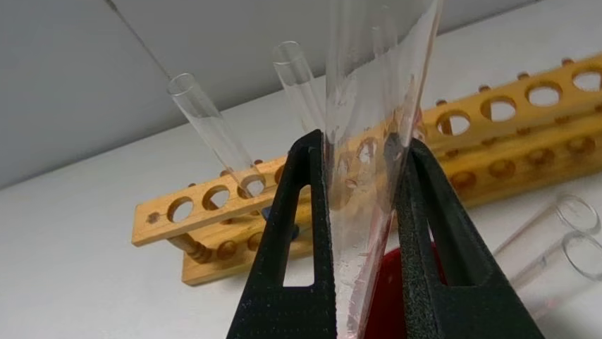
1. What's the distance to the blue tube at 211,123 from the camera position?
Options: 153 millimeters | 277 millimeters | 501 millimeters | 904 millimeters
277 millimeters
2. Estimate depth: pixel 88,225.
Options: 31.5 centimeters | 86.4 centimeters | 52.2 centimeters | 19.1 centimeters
52.2 centimeters
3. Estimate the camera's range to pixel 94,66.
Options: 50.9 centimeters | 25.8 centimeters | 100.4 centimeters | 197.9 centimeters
50.9 centimeters
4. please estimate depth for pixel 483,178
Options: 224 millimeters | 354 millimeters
354 millimeters
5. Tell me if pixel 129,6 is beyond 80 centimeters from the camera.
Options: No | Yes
No
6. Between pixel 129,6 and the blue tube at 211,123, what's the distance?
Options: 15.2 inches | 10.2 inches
10.2 inches
